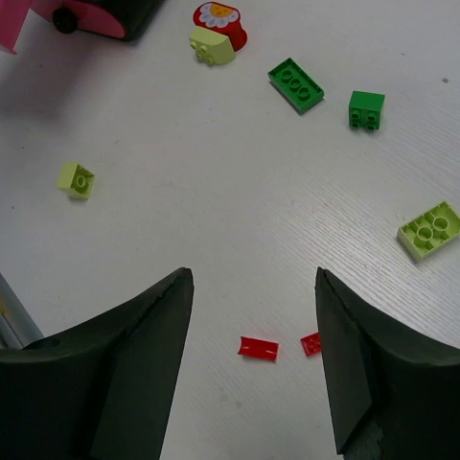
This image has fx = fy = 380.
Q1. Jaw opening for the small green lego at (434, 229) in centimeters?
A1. 3.4

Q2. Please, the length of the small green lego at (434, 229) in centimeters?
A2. 5.1

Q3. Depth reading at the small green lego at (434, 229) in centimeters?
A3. 32.1

